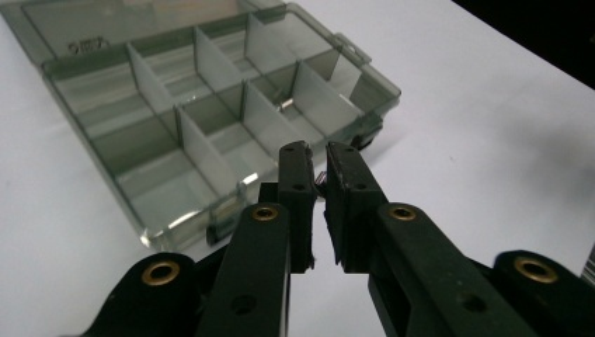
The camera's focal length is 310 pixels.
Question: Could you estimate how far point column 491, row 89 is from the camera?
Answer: 339 millimetres

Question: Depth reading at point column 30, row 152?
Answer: 185 millimetres

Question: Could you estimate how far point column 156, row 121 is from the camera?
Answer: 172 millimetres

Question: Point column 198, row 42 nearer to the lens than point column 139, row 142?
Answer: no

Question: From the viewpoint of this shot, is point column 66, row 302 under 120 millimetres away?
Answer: no

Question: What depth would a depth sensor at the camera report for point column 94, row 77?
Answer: 205 millimetres

